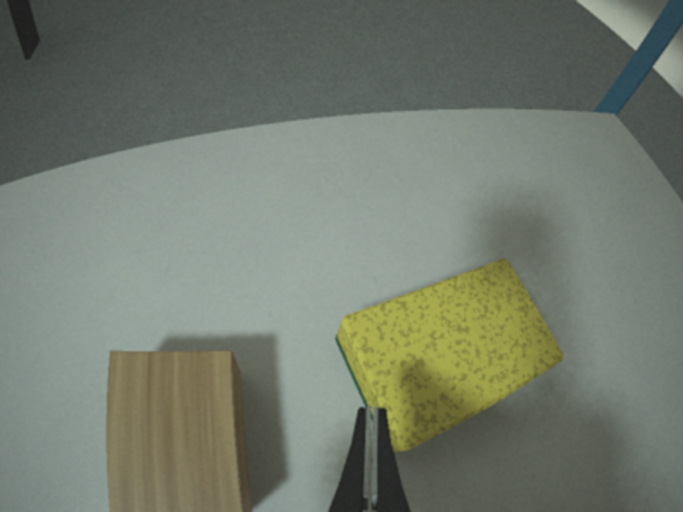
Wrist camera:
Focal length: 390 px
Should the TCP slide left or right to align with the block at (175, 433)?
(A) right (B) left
B
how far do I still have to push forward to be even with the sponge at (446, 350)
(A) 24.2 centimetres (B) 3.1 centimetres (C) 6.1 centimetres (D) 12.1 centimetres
C
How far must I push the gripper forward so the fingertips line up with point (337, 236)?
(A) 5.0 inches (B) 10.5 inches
A
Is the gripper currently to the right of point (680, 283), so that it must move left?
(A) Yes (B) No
B
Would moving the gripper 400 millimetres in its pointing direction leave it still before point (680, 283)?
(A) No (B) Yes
A
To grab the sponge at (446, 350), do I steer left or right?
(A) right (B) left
A
